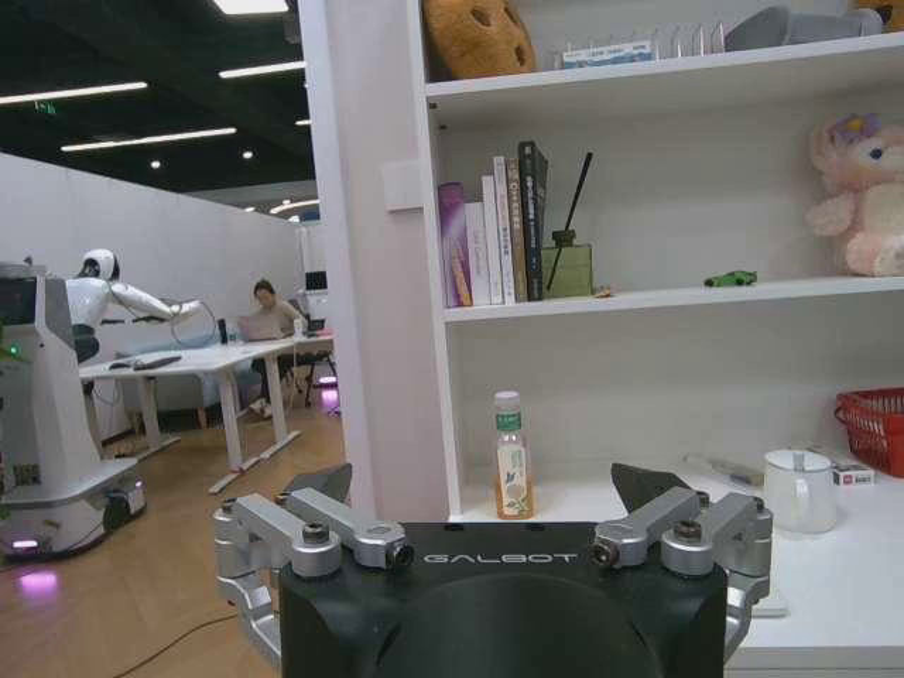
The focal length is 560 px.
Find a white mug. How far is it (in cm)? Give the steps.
Position in the image: (798, 490)
Opposite edges: (800, 451), (800, 531)
Apparent span = 531 - 451 = 80 px
Actual span ~ 11.5 cm
Depth = focal length * actual span / apparent span = 560 * 11.5 / 80 = 80.5 cm
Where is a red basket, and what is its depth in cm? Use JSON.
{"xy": [870, 415], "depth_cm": 95.5}
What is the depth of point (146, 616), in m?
2.047
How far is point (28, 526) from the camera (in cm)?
248.8
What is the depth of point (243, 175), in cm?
624.4
